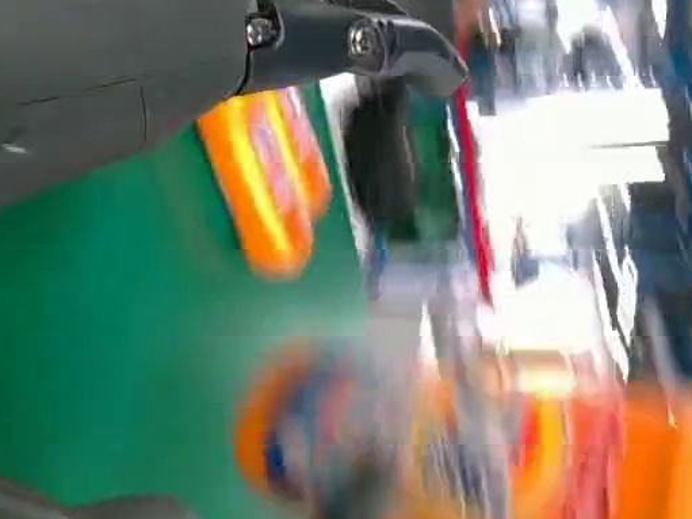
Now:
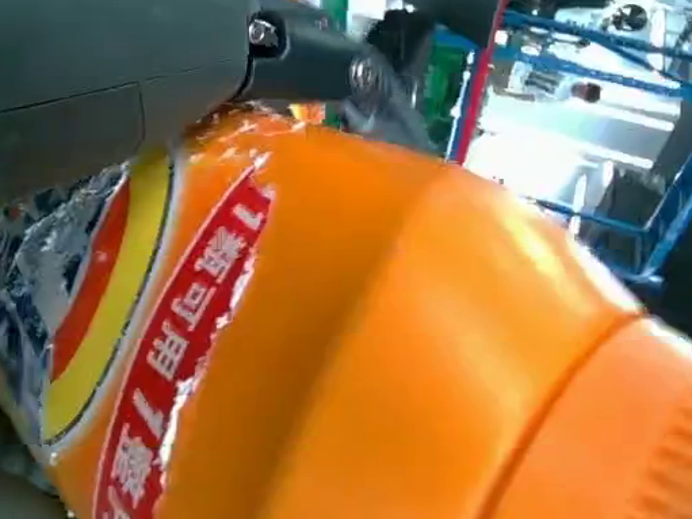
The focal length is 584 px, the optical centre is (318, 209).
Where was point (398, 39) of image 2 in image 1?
[381, 110]
